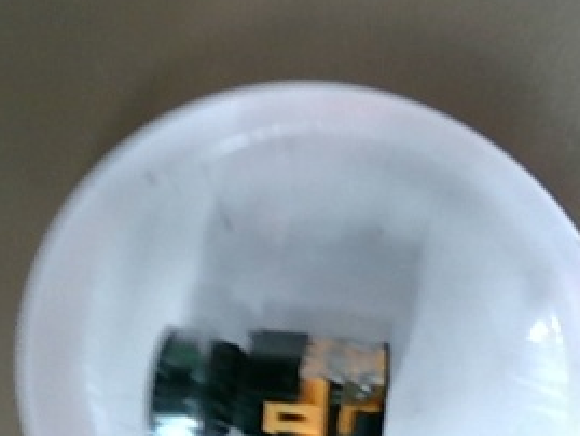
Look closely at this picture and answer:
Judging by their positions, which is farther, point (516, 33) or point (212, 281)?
point (212, 281)

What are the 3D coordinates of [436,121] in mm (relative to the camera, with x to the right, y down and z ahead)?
(41, -27, 231)

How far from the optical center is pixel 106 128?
271 millimetres

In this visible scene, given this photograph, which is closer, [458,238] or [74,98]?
[458,238]

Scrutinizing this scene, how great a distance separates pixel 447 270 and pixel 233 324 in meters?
0.070

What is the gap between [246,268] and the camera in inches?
10.44

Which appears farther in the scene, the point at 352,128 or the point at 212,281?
the point at 212,281

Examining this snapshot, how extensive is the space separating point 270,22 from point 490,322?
0.112 m

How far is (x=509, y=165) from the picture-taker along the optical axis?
0.226 metres

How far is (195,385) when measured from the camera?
23.8 cm

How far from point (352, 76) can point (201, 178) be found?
0.056 metres

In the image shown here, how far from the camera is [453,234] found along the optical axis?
9.69 inches

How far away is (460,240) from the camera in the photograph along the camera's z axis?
9.68 inches

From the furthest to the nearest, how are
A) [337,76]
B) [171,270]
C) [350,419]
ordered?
1. [171,270]
2. [337,76]
3. [350,419]

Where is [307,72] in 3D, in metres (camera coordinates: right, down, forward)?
(0.006, -0.044, 0.252)

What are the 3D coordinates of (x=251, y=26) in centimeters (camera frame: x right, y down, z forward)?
(-1.1, -5.7, 25.5)

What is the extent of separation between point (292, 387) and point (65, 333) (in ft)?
0.274

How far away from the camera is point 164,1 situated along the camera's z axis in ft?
0.853

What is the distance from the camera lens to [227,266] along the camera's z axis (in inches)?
10.48

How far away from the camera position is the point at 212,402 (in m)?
0.237

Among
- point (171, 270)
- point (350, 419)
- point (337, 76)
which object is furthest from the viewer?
point (171, 270)

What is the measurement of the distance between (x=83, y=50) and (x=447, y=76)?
113 millimetres

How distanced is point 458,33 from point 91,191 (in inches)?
4.66
